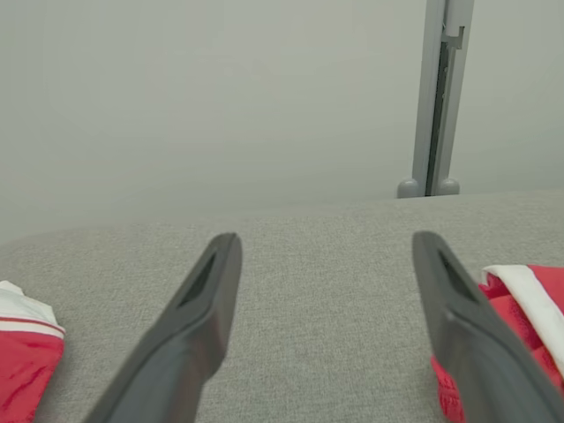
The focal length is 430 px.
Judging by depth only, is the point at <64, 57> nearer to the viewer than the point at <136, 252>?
No
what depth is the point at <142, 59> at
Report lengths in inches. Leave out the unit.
27.2
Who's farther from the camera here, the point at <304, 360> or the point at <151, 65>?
point at <151, 65>
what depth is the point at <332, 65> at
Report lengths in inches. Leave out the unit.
27.2
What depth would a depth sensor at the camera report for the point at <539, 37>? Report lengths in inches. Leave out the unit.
25.6
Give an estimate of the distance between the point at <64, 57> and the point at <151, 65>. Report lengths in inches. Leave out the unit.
5.0
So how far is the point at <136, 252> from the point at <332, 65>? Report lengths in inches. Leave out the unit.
17.6
